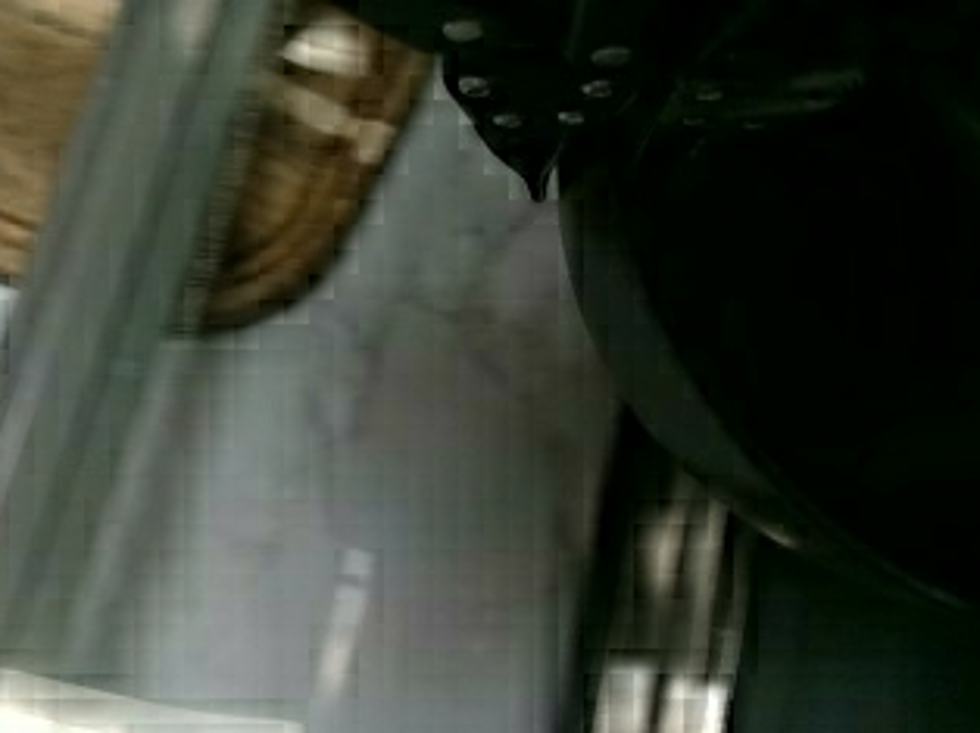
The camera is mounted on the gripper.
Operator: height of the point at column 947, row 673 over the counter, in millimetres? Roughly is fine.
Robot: 32 millimetres
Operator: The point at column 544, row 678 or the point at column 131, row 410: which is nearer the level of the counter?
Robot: The point at column 544, row 678
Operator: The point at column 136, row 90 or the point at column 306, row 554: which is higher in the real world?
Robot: The point at column 136, row 90
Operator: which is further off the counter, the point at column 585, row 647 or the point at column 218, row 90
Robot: The point at column 218, row 90
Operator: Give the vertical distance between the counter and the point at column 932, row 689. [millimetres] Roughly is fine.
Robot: 31 millimetres
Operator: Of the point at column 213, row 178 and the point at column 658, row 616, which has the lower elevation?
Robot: The point at column 658, row 616
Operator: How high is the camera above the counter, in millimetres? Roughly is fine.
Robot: 288 millimetres
